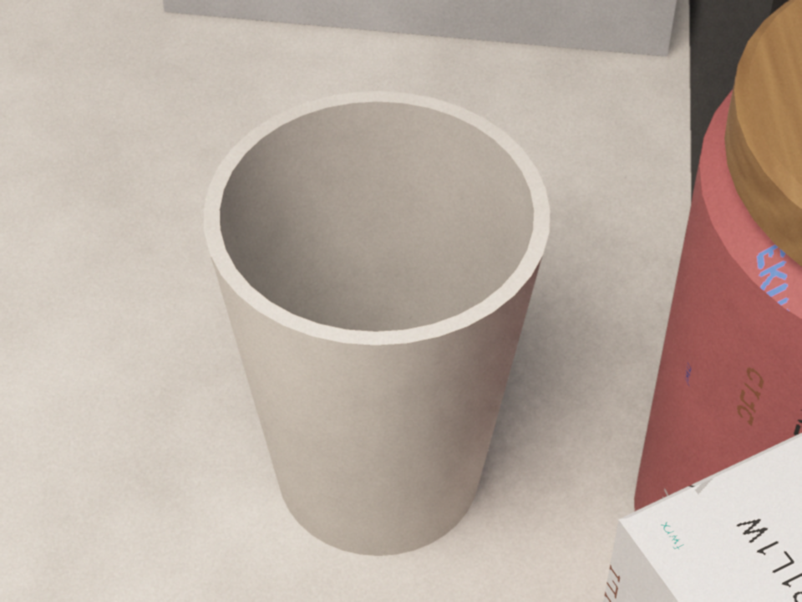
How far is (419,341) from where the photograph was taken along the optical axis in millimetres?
303

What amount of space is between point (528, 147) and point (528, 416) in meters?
0.089

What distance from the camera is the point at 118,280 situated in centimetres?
42.5

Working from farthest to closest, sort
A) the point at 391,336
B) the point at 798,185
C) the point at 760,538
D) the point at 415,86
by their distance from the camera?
the point at 415,86
the point at 391,336
the point at 798,185
the point at 760,538

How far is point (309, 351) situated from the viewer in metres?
0.308

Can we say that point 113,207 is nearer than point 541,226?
No

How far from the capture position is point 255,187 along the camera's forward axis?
0.340 metres

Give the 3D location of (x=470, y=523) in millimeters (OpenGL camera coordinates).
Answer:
(15, -49, -379)

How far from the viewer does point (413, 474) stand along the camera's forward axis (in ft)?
1.130

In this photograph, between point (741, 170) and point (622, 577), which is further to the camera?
point (741, 170)

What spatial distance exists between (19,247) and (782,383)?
8.56 inches

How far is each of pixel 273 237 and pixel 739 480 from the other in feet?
0.524

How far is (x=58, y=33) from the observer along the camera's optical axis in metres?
0.484

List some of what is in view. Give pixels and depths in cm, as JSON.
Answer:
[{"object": "cup", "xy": [377, 259], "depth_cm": 37.1}]

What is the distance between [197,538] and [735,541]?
192mm

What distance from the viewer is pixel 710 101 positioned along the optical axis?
41.6 centimetres

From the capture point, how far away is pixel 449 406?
1.072ft

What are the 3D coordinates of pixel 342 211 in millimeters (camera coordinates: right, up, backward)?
(-12, 19, -360)
